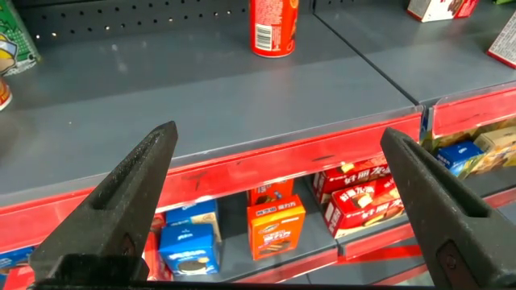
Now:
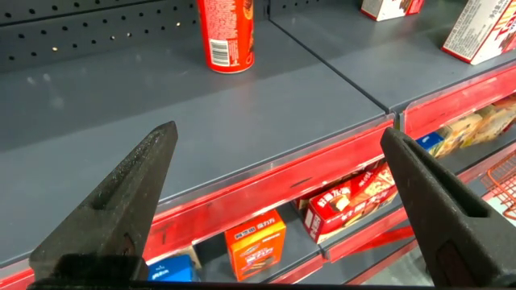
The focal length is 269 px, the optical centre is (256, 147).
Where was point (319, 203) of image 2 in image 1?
[341, 197]
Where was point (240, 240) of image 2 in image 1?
[261, 217]
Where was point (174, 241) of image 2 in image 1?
[206, 189]
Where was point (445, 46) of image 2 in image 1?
[491, 50]
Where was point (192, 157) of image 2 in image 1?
[228, 122]
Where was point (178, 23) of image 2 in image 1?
[229, 11]
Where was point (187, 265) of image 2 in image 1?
[209, 233]
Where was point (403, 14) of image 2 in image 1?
[451, 16]
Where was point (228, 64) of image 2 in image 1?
[270, 48]
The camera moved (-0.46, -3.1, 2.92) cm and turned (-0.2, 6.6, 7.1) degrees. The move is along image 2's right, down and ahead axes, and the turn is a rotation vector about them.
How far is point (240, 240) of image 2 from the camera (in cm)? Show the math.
In image 1: (261, 217)
Lens distortion: small
Without the rotation = (261, 217) rotated by (0.2, -6.6, -7.1) degrees = (239, 217)
Disparity in y = 217 - 240 = -23 px
Pixels from centre = 217 - 147 = 70 px
Depth = (focal length · move down - pixels from centre · move ahead) / disparity = (269 · (-3.1) - 70 · 2.92) / (-23) = (-833.9 - 204.4) / (-23) = -1038.3 / (-23) = 45.1 cm
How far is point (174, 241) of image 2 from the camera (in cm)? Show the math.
In image 1: (206, 189)
Lens distortion: small
Without the rotation = (206, 189) rotated by (0.2, -6.6, -7.1) degrees = (179, 197)
Disparity in y = 197 - 241 = -44 px
Pixels from centre = 197 - 147 = 50 px
Depth = (focal length · move down - pixels from centre · move ahead) / disparity = (269 · (-3.1) - 50 · 2.92) / (-44) = (-833.9 - 146) / (-44) = -979.9 / (-44) = 22.3 cm
